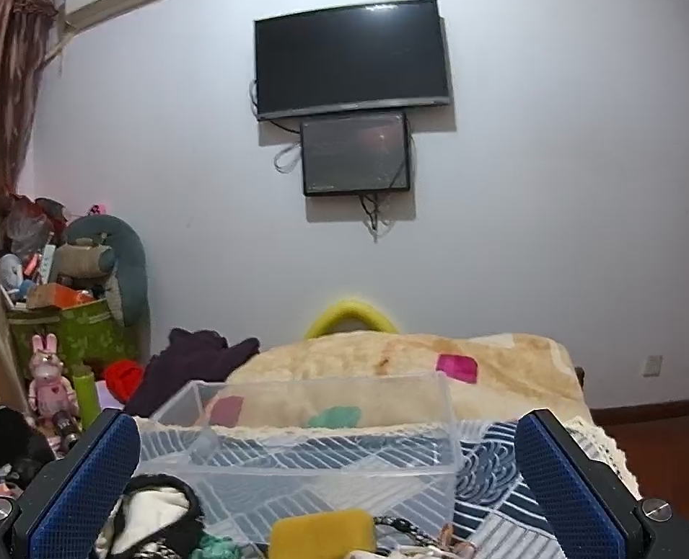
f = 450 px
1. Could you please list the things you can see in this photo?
I can see two wall-mounted screens, a bed with blankets, a clear plastic box, a yellow block-shaped item, a pink rabbit figure and a curtain.
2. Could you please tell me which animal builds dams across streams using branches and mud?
The beaver.
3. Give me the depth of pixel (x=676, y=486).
Approx. 43.6 inches.
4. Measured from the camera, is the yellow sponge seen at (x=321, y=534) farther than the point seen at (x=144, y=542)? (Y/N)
Y.
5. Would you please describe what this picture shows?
The picture shows a bedroom seen from between two blue gripper fingers, with an open clear container on a bed, assorted items around it and dark screens on a pale wall.
